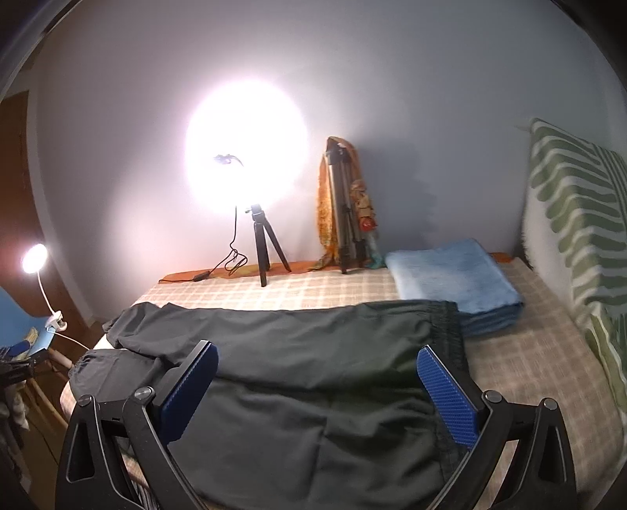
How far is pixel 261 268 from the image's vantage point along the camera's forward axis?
0.585m

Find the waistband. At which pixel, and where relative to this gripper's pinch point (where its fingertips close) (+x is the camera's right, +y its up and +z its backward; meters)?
(451, 337), offset (0.198, -0.066, -0.179)

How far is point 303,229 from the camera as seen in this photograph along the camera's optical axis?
63.3 centimetres

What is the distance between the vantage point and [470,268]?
17.21 inches

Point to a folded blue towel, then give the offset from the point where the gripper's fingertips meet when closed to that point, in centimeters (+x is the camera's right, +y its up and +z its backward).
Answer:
(451,278), offset (26.6, 1.6, -29.8)

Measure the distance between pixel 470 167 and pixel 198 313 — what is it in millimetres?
739

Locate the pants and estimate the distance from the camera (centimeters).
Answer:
(313, 376), 31.3 centimeters

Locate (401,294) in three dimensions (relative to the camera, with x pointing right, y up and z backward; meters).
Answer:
(0.160, -0.048, -0.434)

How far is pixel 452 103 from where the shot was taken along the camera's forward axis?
15.52 inches

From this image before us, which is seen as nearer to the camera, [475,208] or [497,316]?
[497,316]

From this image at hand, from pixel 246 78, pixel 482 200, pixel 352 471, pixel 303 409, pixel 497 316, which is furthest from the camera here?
pixel 482 200

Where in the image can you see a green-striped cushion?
(579, 219)

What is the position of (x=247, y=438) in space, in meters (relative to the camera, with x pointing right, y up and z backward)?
(-0.090, -0.222, -0.251)

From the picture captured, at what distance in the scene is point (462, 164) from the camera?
18.41 inches

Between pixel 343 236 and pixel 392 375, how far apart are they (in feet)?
1.128

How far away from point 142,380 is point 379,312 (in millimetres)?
471

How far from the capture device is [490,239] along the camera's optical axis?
545mm

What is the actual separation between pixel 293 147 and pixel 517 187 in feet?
1.964

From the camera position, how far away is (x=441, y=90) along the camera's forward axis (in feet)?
1.252

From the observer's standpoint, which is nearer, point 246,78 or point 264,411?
point 264,411

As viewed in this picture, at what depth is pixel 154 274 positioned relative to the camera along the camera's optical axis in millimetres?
810
